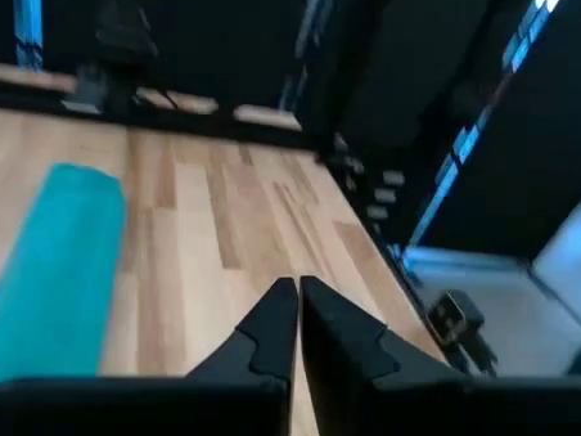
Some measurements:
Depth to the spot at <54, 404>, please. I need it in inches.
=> About 1.3 in from the camera.
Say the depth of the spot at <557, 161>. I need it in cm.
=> 229.1 cm from the camera.
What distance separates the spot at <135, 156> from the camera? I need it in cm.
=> It's 63.5 cm away.
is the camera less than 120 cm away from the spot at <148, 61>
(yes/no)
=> Yes.
